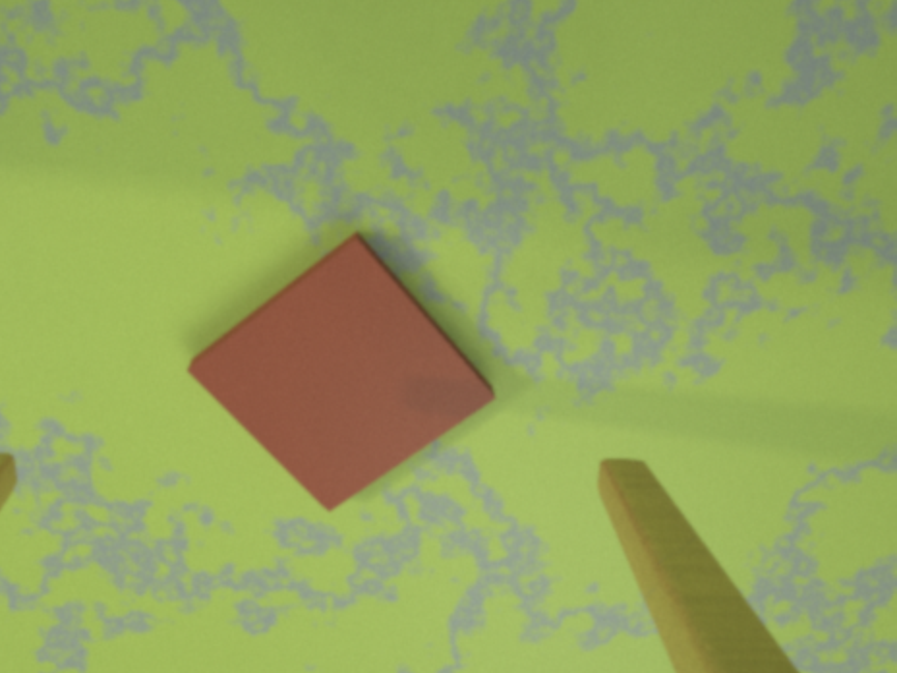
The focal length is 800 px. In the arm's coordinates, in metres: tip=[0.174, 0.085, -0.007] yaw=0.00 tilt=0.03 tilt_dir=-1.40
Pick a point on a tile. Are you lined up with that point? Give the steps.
Tile: at (341, 374)
Spot straight below the gripper: (319, 350)
Gap right in the picture ≈ 0.005 m
Gap up in the picture ≈ -0.005 m
Picture right, in the arm's axes = (cos(yaw), sin(yaw)) = (cos(0.00), sin(0.00)) = (1.000, 0.000)
Picture up, in the arm's axes = (-sin(yaw), cos(yaw)) = (0.000, 1.000)
Move = gap right * picture right + gap up * picture up = 0.005 * (1.000, 0.000) + (-0.005) * (0.000, 1.000) = (0.005, -0.005) m
Goal = tip + move = (0.174, 0.085) + (0.005, -0.005) = (0.179, 0.080) m
Length of the move = sqrt(0.005^2 + (-0.005)^2) = 0.007 m
Lined up (within 0.02 m)? 0.007 < 0.02, so yes
